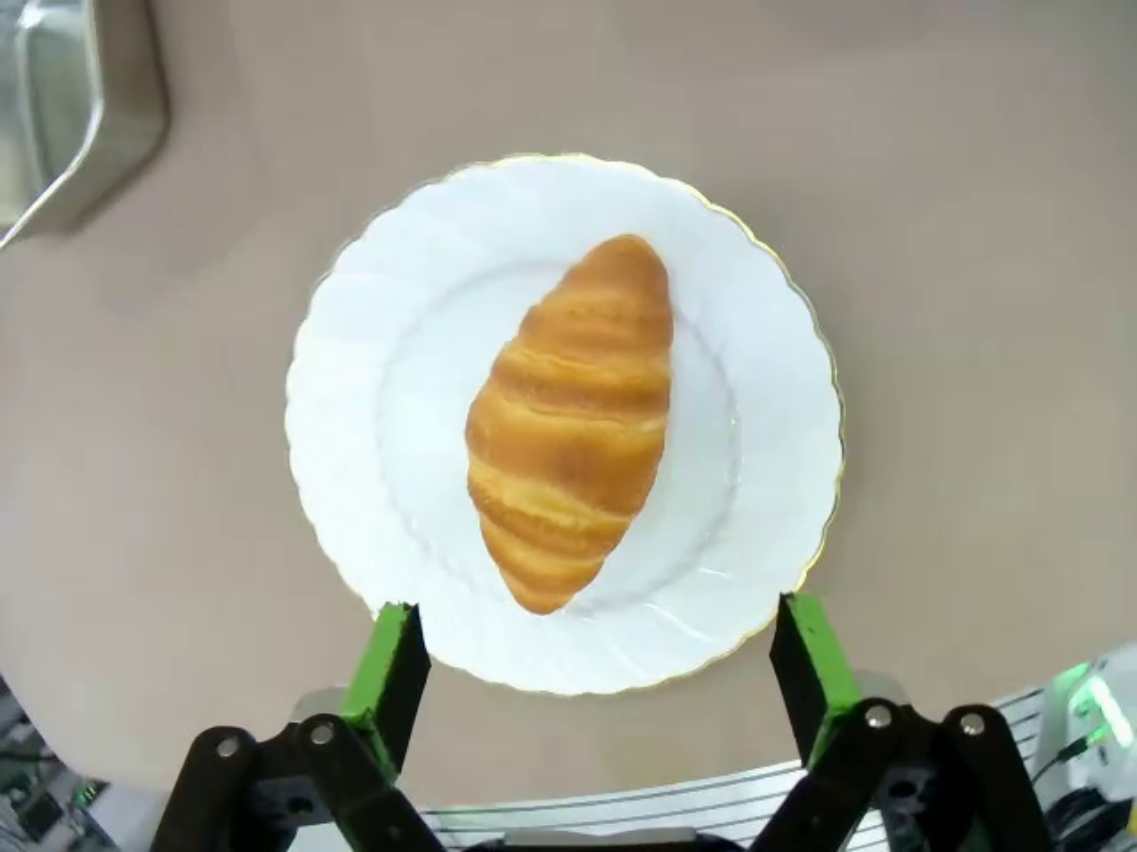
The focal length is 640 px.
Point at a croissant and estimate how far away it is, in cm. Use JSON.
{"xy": [565, 425], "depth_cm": 20.0}
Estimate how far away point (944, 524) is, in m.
0.239
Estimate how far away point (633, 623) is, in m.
0.261
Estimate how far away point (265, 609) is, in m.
0.306
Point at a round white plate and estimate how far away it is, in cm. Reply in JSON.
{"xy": [416, 306], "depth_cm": 23.3}
